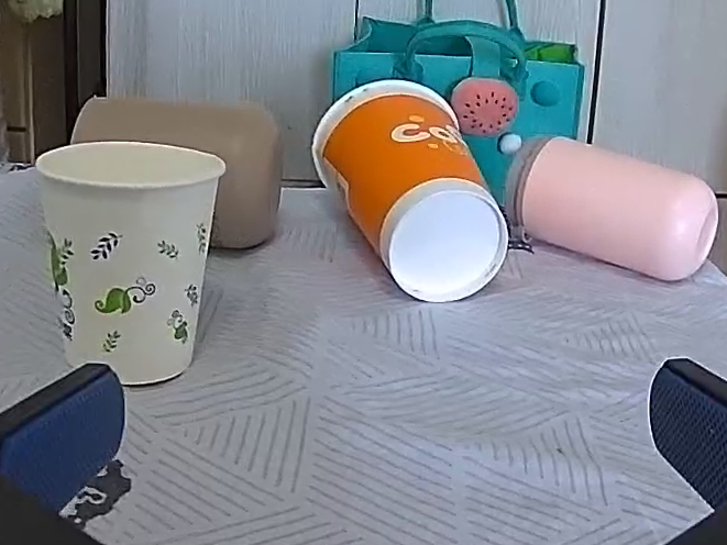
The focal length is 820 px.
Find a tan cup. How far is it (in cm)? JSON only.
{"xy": [246, 179], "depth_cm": 40.4}
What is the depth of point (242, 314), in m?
0.357
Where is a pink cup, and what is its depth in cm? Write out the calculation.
Position in the image: (617, 211)
Endpoints: (507, 178), (715, 239)
Apparent size = √((715 − 507)² + (239 − 178)²) = 217 px
Actual size ≈ 12.2 cm
Distance = focal length × actual size / apparent size = 820 × 12.2 / 217 = 46.1 cm
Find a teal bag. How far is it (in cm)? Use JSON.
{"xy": [463, 68], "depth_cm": 93.7}
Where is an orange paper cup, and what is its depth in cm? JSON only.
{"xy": [419, 189], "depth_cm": 37.6}
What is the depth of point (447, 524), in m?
0.233
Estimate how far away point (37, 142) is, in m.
1.277
